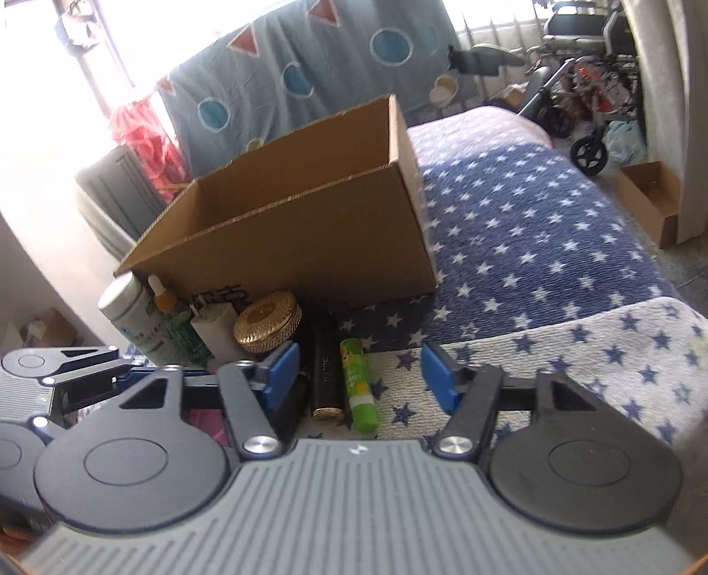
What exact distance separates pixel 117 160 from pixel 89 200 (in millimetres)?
327

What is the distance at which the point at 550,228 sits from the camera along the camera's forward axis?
268 millimetres

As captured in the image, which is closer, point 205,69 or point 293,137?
point 293,137

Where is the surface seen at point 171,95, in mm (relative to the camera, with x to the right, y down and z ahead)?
(-1223, -1141, 1698)

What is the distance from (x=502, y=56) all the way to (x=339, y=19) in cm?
91.0

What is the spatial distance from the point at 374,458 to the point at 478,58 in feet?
4.929

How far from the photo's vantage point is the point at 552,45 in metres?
1.053

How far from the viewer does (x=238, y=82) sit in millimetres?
1668

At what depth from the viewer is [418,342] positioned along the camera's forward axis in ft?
0.796

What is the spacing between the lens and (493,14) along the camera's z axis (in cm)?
134.3

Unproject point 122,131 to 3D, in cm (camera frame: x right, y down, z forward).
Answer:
(-162.5, -95.6, 171.1)

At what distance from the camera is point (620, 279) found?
198 mm

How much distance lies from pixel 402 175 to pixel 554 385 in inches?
6.49

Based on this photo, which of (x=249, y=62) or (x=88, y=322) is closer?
(x=88, y=322)

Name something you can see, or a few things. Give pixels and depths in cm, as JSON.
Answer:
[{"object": "gold-lidded jar", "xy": [268, 323], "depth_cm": 24.3}, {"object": "wheelchair", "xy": [589, 89], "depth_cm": 85.7}, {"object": "black tube", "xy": [325, 367], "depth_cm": 23.0}, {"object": "green stick", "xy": [356, 381], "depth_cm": 21.6}, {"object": "white bottle", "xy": [128, 310], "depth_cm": 26.4}, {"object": "star-patterned cover", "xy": [531, 248], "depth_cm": 26.5}]

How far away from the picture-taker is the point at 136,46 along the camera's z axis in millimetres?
1632

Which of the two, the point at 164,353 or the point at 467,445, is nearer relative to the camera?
the point at 467,445

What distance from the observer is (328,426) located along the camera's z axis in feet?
0.699
